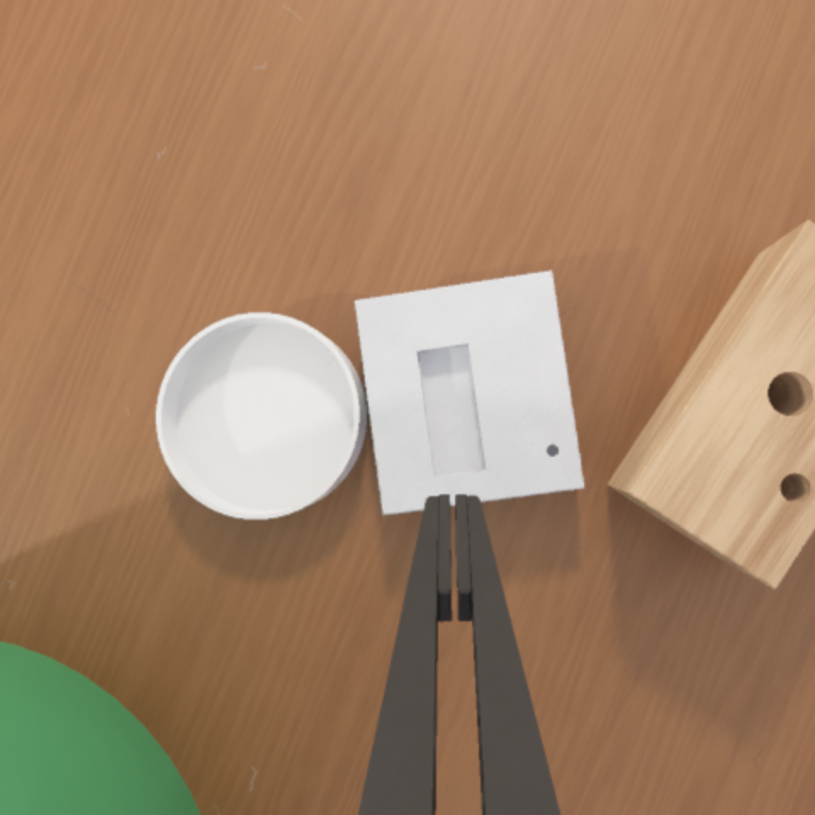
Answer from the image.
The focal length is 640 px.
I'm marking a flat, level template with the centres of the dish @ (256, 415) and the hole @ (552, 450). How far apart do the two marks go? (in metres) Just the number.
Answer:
0.10
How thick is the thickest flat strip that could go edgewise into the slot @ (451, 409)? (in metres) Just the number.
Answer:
0.02
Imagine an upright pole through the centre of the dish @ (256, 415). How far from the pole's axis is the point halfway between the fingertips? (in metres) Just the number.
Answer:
0.08
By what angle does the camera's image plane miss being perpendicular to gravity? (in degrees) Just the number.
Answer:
8
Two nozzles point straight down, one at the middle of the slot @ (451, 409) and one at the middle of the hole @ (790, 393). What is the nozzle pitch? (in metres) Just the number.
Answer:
0.10
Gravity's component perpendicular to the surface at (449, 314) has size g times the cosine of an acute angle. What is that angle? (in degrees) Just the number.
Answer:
0
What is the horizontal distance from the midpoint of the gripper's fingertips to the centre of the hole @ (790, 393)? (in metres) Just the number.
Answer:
0.10
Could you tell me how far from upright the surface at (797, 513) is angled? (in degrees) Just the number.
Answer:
90
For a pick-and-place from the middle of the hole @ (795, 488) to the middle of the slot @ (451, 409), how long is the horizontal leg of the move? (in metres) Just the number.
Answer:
0.10
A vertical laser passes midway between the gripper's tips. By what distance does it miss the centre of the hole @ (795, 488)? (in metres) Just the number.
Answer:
0.10
